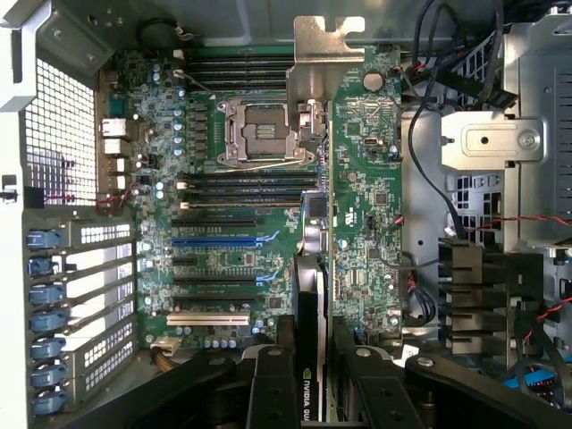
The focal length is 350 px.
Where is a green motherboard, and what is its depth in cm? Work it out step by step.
Position in the image: (227, 267)
Endpoints: (133, 201), (400, 195)
Span in pixels = sqrt((400 - 133)^2 + (201 - 195)^2) = 267 px
Real span ≈ 28.3 cm
Distance from the camera = focal length * real span / span in pixels = 350 * 28.3 / 267 = 37.1 cm
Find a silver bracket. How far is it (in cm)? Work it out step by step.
Position in the image: (481, 140)
Endpoints: (443, 141), (543, 141)
Span in pixels = 543 - 443 = 100 px
Real span ≈ 8.3 cm
Distance from the camera = focal length * real span / span in pixels = 350 * 8.3 / 100 = 29.1 cm
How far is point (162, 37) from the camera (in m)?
0.349
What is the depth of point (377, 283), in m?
0.376
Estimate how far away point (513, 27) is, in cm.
28.9
